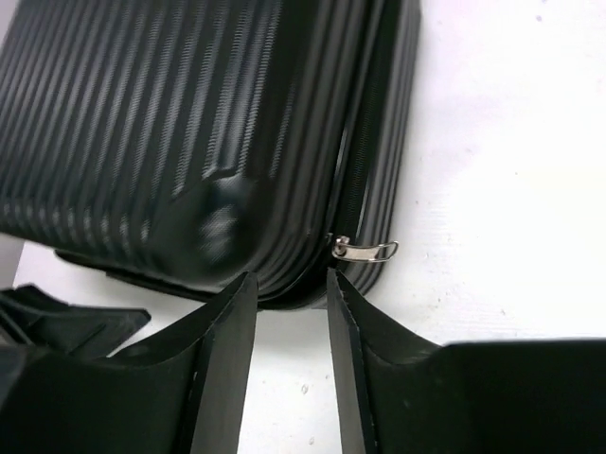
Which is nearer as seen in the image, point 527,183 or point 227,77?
point 227,77

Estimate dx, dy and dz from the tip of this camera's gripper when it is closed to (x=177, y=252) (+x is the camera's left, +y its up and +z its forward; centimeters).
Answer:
(6.5, 0.7, 5.6)

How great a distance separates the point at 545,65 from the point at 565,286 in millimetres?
193

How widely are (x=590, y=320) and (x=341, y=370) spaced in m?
0.273

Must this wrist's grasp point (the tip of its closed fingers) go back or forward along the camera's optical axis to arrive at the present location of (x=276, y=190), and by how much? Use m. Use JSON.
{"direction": "forward", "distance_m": 0.052}

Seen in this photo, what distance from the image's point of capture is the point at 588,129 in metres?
0.299

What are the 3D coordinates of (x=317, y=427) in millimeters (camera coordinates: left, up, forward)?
(-12, -185, 347)

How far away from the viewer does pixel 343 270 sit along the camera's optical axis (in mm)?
254

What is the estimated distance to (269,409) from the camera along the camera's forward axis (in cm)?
37.5

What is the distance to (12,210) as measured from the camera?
27.0 centimetres

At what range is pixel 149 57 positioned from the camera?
247 millimetres

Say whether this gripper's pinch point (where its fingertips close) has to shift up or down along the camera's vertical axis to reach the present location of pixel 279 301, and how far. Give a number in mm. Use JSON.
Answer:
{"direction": "down", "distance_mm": 30}

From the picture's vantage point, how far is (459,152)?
0.344m

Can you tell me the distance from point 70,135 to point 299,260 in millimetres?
185

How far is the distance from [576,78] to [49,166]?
42.0cm

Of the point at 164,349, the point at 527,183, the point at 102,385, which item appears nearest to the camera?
the point at 102,385

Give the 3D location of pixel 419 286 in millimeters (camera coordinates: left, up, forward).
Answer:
(-103, -50, 334)

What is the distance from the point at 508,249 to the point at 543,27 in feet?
0.676

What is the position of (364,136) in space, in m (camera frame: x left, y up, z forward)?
(-0.041, 0.064, 0.258)

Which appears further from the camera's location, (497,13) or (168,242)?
(497,13)

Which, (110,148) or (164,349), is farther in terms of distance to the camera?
(110,148)

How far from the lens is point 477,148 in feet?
1.106

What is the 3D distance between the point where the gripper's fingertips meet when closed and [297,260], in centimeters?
8.5

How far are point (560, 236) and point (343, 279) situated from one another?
247 mm

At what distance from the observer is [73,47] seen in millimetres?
290

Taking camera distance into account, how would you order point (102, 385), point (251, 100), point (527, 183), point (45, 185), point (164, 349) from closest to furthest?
point (102, 385) < point (164, 349) < point (251, 100) < point (45, 185) < point (527, 183)

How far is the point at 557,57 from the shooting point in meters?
0.323
